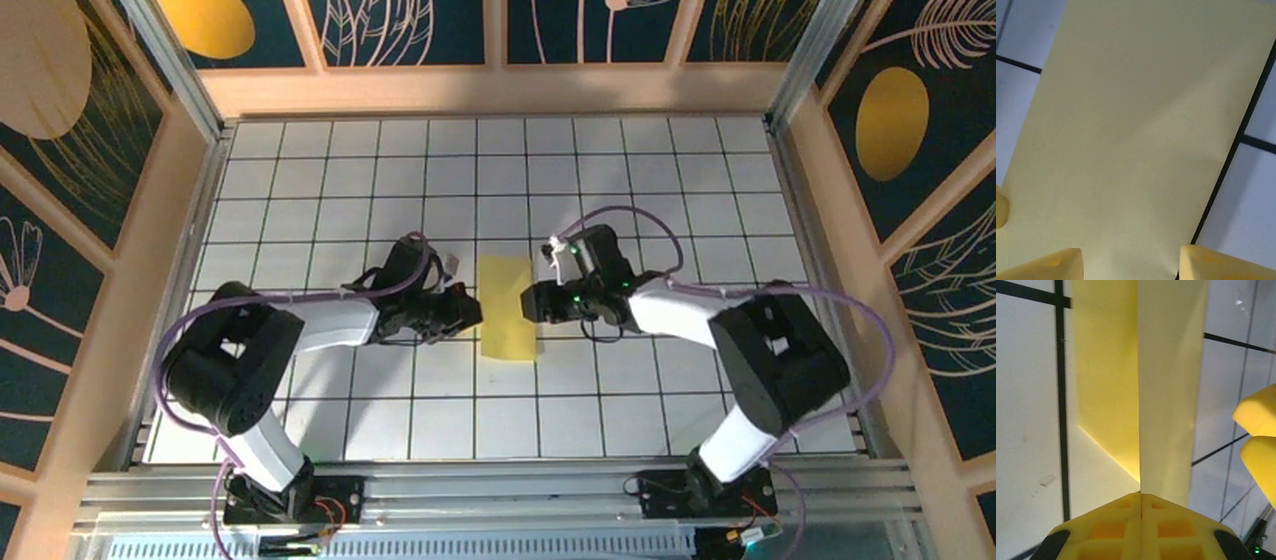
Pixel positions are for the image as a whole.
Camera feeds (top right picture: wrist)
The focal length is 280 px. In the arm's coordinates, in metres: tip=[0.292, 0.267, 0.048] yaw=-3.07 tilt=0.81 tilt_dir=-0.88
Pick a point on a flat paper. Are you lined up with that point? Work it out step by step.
Flat paper: pixel (1138, 129)
Where the gripper would land, going straight down: (1173, 246)
Gap right in the image ≈ -0.016 m
Gap up in the image ≈ 0.057 m
Image right, in the arm's axes = (cos(yaw), sin(yaw)) = (cos(-3.07), sin(-3.07)) = (-0.997, -0.072)
Image up, in the arm's axes = (-sin(yaw), cos(yaw)) = (0.072, -0.997)
Move = gap right × image right + gap up × image up = -0.016 × (-0.997, -0.072) + 0.057 × (0.072, -0.997) = (0.020, -0.056) m
Target = tip + move = (0.292, 0.267) + (0.020, -0.056) = (0.312, 0.211) m
Length of the move = √(0.020² + (-0.056)²) = 0.059 m
Lined up (within 0.02 m)? 0.059 ≥ 0.02, so no
